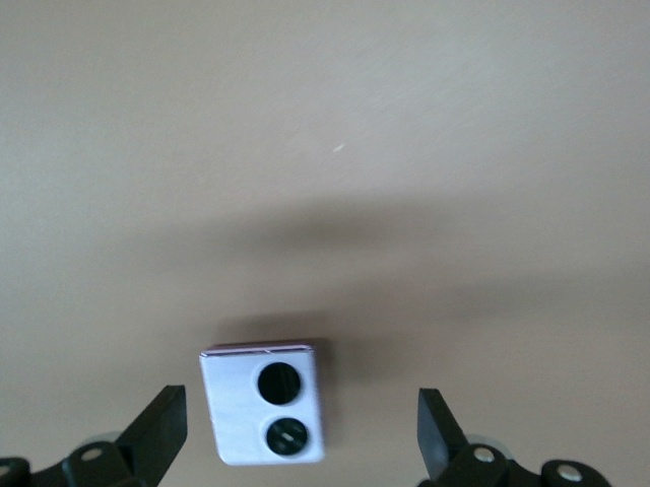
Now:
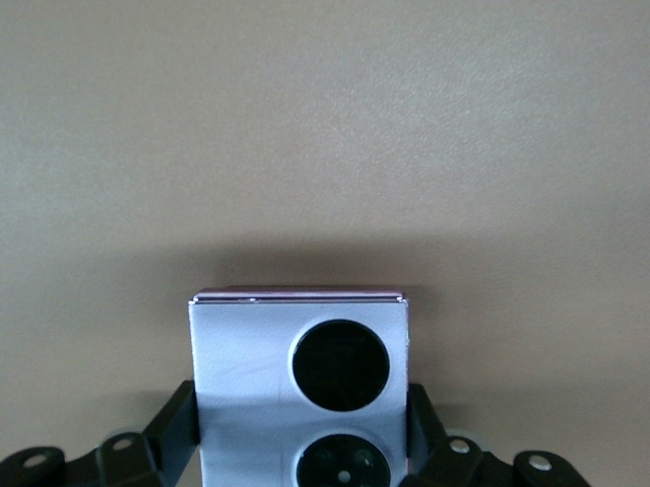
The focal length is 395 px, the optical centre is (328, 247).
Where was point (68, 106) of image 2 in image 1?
[120, 246]
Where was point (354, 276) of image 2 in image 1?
[284, 327]
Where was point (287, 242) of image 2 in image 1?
[247, 312]
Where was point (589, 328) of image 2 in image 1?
[410, 347]
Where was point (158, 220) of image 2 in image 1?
[176, 303]
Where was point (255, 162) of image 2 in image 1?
[225, 271]
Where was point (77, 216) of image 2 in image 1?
[131, 303]
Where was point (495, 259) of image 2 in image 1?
[357, 314]
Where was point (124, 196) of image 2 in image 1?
[156, 292]
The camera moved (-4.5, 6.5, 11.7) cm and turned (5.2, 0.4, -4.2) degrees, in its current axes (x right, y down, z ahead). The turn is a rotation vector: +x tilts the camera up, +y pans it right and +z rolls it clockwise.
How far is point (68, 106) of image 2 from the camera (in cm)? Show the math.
In image 1: (120, 246)
Lens distortion: small
With the camera's turn undone = (120, 246) rotated by (-5.2, -0.4, 4.2) degrees = (115, 267)
Parallax in y = 267 - 106 = 161 px
Pixels from centre = 267 - 247 = 20 px
Depth = (focal length · move down - pixels from centre · move ahead) / parallax = (395 · 6.5 - 20 · 11.7) / 161 = (2567.5 - 234) / 161 = 2333.5 / 161 = 14.5 cm
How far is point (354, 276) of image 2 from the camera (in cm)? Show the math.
In image 1: (284, 327)
Lens distortion: small
With the camera's turn undone = (284, 327) rotated by (-5.2, -0.4, 4.2) degrees = (273, 362)
Parallax in y = 362 - 276 = 86 px
Pixels from centre = 362 - 247 = 115 px
Depth = (focal length · move down - pixels from centre · move ahead) / parallax = (395 · 6.5 - 115 · 11.7) / 86 = (2567.5 - 1345.5) / 86 = 1222 / 86 = 14.2 cm
